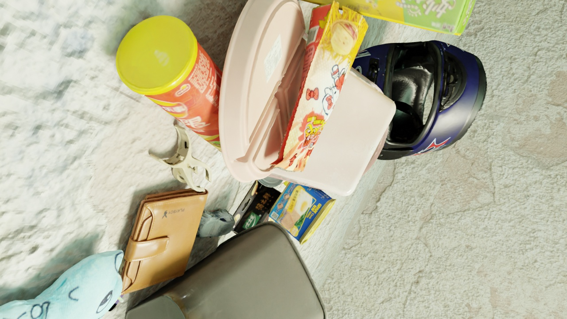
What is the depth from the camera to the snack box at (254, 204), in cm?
80.2
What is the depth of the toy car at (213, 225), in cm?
65.3
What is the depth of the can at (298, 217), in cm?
74.2
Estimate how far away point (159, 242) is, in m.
0.503
